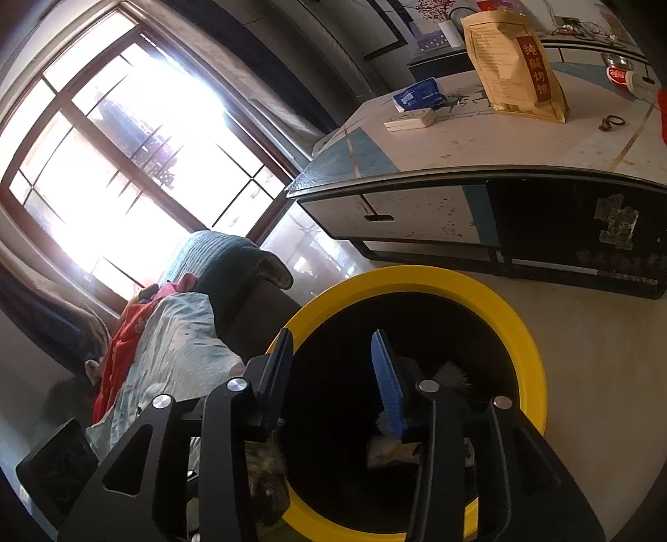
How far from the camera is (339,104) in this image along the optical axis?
1787 millimetres

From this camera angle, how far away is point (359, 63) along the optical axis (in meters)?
1.511

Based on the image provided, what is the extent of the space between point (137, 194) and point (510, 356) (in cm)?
200.1

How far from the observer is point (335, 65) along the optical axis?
1.510 meters

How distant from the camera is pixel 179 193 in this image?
1552 mm

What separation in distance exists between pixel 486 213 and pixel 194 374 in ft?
1.972

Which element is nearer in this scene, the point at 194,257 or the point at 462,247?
the point at 462,247

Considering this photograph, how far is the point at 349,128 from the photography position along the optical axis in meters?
0.912

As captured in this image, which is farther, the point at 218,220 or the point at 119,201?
the point at 218,220

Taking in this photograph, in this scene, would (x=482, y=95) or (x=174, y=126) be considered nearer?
(x=482, y=95)

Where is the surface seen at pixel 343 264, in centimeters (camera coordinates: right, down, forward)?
(5.2, -4.4, 118.3)

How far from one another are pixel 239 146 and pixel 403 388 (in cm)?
210.7

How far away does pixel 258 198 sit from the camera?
1.963 metres

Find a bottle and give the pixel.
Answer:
[629,77]

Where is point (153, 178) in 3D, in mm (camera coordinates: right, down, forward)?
(-1260, -677, 1394)

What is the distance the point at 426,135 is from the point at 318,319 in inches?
21.18

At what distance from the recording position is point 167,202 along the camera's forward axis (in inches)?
57.25

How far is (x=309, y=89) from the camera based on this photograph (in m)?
1.618
